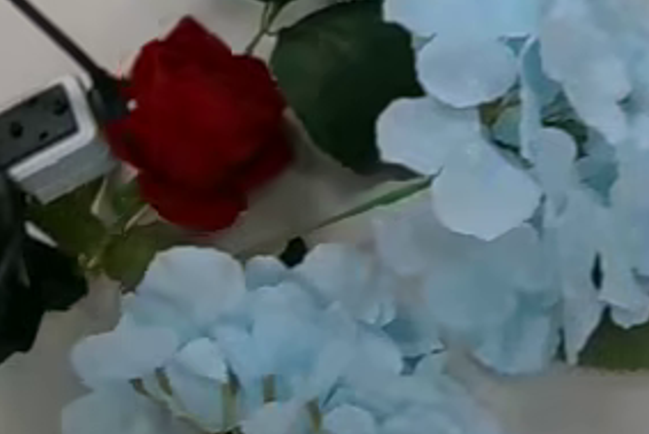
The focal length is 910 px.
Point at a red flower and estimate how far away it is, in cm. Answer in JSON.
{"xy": [198, 129], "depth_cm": 39.7}
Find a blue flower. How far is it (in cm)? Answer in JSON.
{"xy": [329, 366], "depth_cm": 31.2}
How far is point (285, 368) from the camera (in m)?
0.314
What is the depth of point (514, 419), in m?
0.354
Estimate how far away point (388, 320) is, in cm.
35.1
